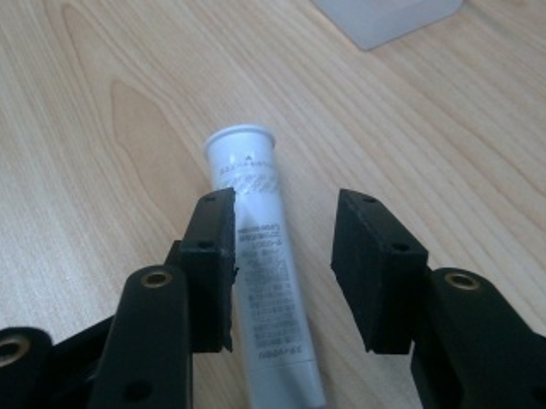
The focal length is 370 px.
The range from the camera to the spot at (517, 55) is 20.1cm.
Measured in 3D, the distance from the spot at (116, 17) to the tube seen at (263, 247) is 15.0cm.
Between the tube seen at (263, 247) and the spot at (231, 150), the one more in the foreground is the tube seen at (263, 247).
